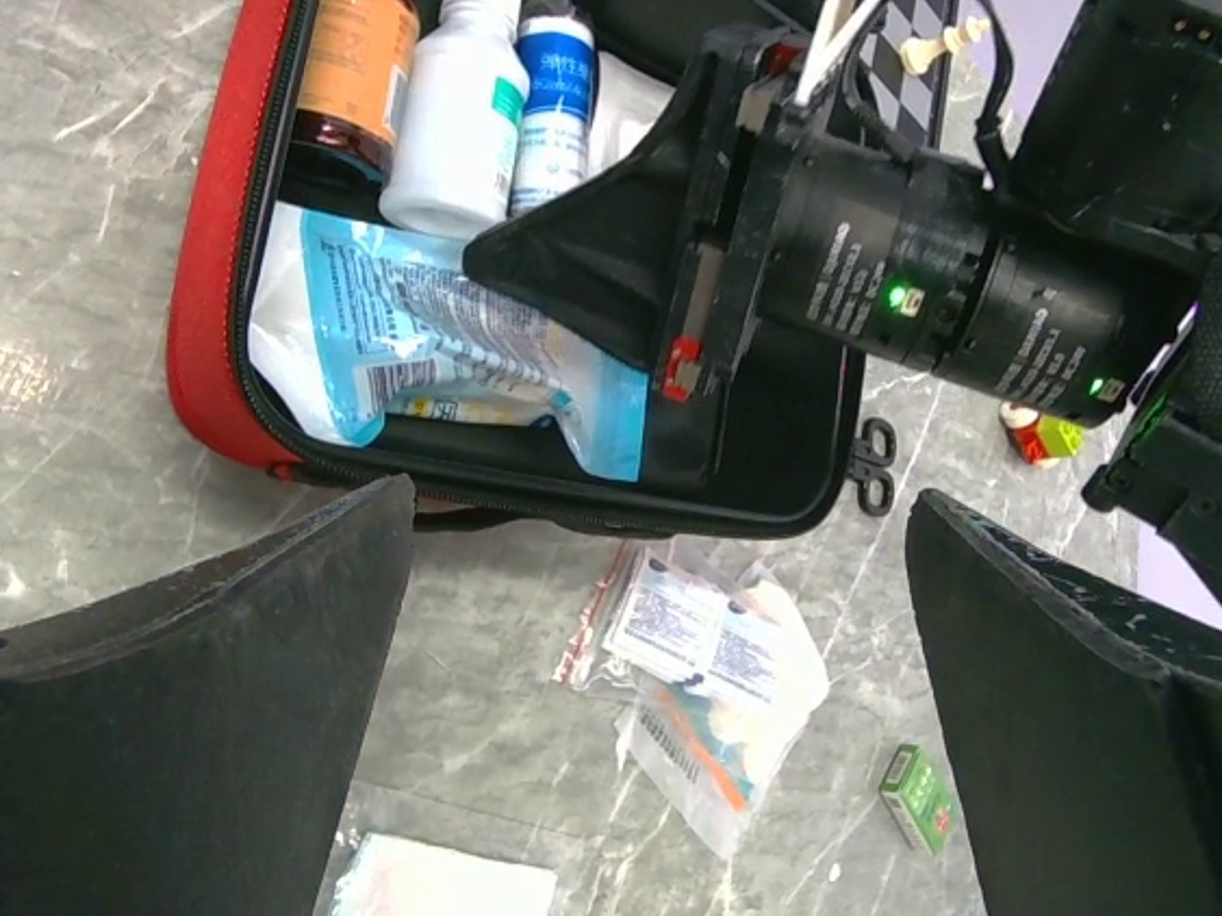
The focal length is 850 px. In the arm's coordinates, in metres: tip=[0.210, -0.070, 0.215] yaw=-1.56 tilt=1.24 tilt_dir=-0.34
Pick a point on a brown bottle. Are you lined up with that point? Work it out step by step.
Brown bottle: pixel (370, 20)
Going straight down, the gripper lands at: (258, 535)
Offset right in the image ≈ -0.005 m, after correcting for the viewing angle (in raw pixels, the point is right of the landing spot)
Offset up in the image ≈ 0.167 m
Image right, in the arm's axes = (cos(yaw), sin(yaw)) = (cos(-1.56), sin(-1.56)) = (0.011, -1.000)
Image up, in the arm's axes = (-sin(yaw), cos(yaw)) = (1.000, 0.011)
Move = offset right · image right + offset up · image up = -0.005 · (0.011, -1.000) + 0.167 · (1.000, 0.011) = (0.167, 0.007) m
Target = tip + move = (0.210, -0.070) + (0.167, 0.007) = (0.377, -0.063) m
Length of the move = √(0.167² + 0.007²) = 0.167 m
Lined up (within 0.02 m)? 0.167 ≥ 0.02, so no
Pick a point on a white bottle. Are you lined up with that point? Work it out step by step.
White bottle: pixel (469, 85)
Going straight down, the gripper lands at: (258, 535)
Offset right in the image ≈ 0.033 m
Offset up in the image ≈ 0.159 m
Image right, in the arm's axes = (cos(yaw), sin(yaw)) = (cos(-1.56), sin(-1.56)) = (0.011, -1.000)
Image up, in the arm's axes = (-sin(yaw), cos(yaw)) = (1.000, 0.011)
Move = offset right · image right + offset up · image up = 0.033 · (0.011, -1.000) + 0.159 · (1.000, 0.011) = (0.159, -0.031) m
Target = tip + move = (0.210, -0.070) + (0.159, -0.031) = (0.369, -0.101) m
Length of the move = √(0.159² + (-0.031)²) = 0.162 m
Lined up (within 0.02 m)? 0.162 ≥ 0.02, so no
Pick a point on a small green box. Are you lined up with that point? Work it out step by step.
Small green box: pixel (919, 797)
Going straight down, the gripper lands at: (258, 535)
Offset right in the image ≈ 0.386 m
Offset up in the image ≈ -0.139 m
Image right, in the arm's axes = (cos(yaw), sin(yaw)) = (cos(-1.56), sin(-1.56)) = (0.011, -1.000)
Image up, in the arm's axes = (-sin(yaw), cos(yaw)) = (1.000, 0.011)
Move = offset right · image right + offset up · image up = 0.386 · (0.011, -1.000) + (-0.139) · (1.000, 0.011) = (-0.135, -0.388) m
Target = tip + move = (0.210, -0.070) + (-0.135, -0.388) = (0.075, -0.458) m
Length of the move = √((-0.135)² + (-0.388)²) = 0.411 m
Lined up (within 0.02 m)? 0.411 ≥ 0.02, so no
